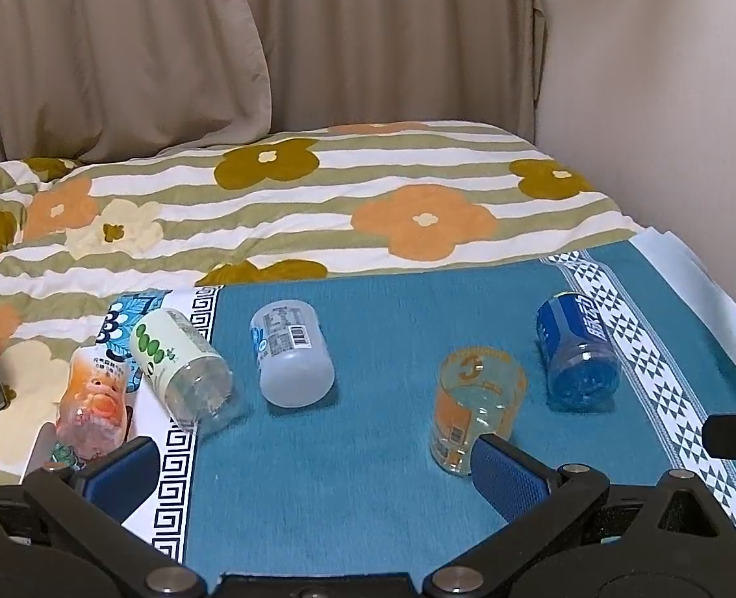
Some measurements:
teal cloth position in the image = [358, 465]
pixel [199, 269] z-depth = 86.2 cm.
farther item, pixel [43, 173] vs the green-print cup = Pixel [43, 173].
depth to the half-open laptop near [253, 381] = Half-open laptop not found.
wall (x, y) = [683, 75]
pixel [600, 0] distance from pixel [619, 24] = 9.2 cm.
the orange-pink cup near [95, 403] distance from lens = 31.8 cm.
